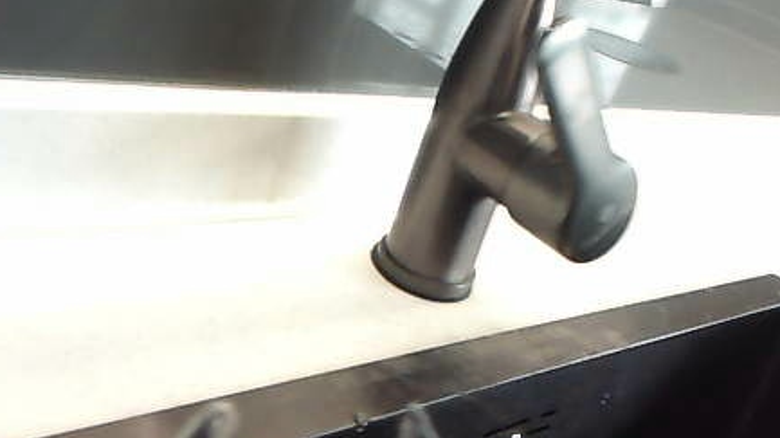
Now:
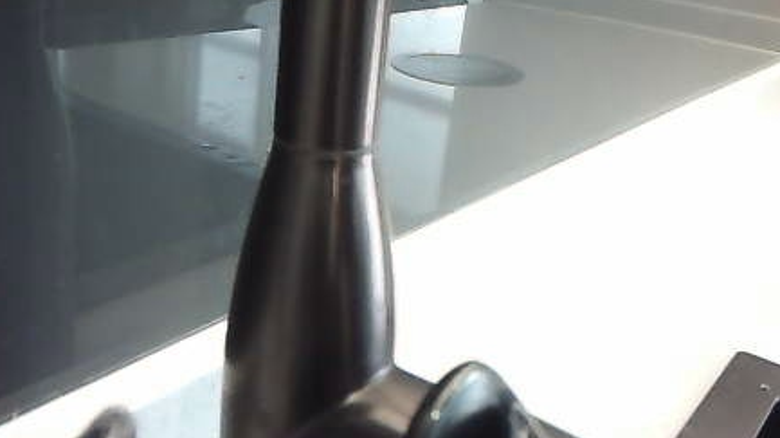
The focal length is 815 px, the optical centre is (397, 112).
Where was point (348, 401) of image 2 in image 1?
[501, 115]
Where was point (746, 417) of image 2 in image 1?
[756, 301]
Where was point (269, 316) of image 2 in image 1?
[476, 58]
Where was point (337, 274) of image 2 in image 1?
[519, 45]
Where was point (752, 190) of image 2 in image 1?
out of view
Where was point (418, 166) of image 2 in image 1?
hidden
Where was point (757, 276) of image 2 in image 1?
out of view
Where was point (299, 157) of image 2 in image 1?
out of view
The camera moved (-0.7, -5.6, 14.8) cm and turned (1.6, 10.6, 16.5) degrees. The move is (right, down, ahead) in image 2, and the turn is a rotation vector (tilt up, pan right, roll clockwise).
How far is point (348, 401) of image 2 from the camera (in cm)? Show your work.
Match in image 1: (501, 115)
Lens distortion: small
Without the rotation = (501, 115) rotated by (-1.6, -10.6, -16.5) degrees = (352, 129)
Disparity in y = 129 - 401 = -272 px
Pixels from centre = 129 - 112 = 17 px
Depth = (focal length * move down - pixels from centre * move ahead) / disparity = (815 * (-5.6) - 17 * 14.8) / (-272) = (-4564 - 251.6) / (-272) = -4815.6 / (-272) = 17.7 cm
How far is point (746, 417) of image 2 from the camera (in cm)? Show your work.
Match in image 1: (756, 301)
Lens distortion: small
Without the rotation = (756, 301) rotated by (-1.6, -10.6, -16.5) degrees = (630, 229)
Disparity in y = 229 - 417 = -188 px
Pixels from centre = 229 - 112 = 117 px
Depth = (focal length * move down - pixels from centre * move ahead) / disparity = (815 * (-5.6) - 117 * 14.8) / (-188) = (-4564 - 1731.6) / (-188) = -6295.6 / (-188) = 33.5 cm
